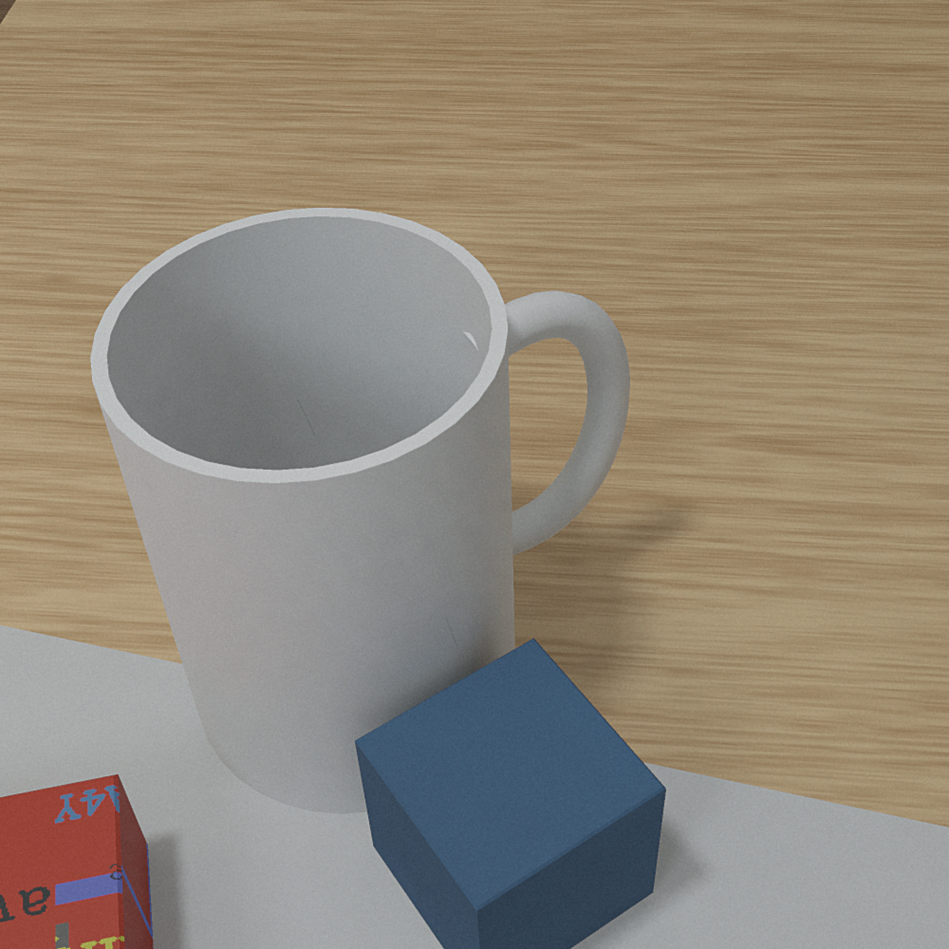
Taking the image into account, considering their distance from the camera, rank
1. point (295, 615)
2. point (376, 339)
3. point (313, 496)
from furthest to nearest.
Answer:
point (376, 339)
point (295, 615)
point (313, 496)

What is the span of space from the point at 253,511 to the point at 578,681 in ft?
0.407

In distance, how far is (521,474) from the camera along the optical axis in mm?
387

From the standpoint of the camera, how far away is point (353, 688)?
0.280 metres

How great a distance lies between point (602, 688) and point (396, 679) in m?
0.072

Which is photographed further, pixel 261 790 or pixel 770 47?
pixel 770 47

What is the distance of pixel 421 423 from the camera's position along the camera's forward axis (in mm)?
324

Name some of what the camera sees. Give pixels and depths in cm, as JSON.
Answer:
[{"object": "mug", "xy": [347, 547], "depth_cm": 24.9}]

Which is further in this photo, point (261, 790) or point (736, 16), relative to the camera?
point (736, 16)

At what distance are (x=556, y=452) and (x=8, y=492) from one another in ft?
0.507

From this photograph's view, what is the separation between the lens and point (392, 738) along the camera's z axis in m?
0.277

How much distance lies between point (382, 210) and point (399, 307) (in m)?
0.183

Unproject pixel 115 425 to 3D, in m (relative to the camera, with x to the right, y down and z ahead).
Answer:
(-0.064, -0.009, 0.247)

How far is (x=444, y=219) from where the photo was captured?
469mm

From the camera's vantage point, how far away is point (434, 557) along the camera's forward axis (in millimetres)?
263

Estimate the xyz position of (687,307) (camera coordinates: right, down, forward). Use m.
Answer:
(0.067, -0.052, 0.434)

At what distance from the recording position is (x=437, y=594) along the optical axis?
271 millimetres

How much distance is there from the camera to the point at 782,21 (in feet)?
1.811
